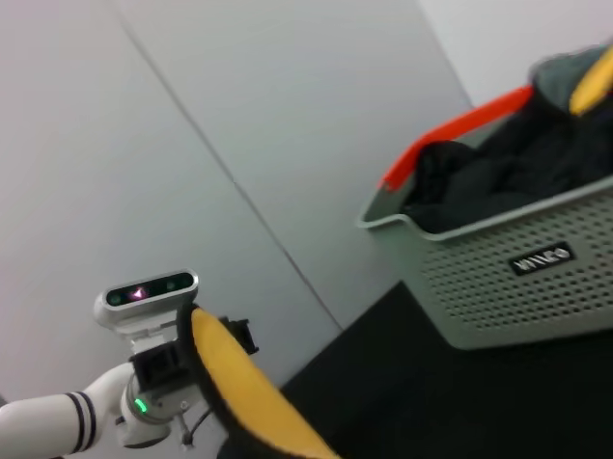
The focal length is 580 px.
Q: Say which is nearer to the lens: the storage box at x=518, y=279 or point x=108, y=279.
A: That's the storage box at x=518, y=279.
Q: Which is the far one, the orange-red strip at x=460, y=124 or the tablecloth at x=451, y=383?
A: I think the orange-red strip.
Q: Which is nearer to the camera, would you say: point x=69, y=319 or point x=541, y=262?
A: Point x=541, y=262 sits closer.
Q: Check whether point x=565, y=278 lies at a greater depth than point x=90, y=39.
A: No
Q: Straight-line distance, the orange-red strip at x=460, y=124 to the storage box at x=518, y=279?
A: I get 0.290m.
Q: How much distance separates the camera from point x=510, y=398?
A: Close to 0.557m.
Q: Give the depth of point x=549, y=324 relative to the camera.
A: Somewhere near 0.569m.
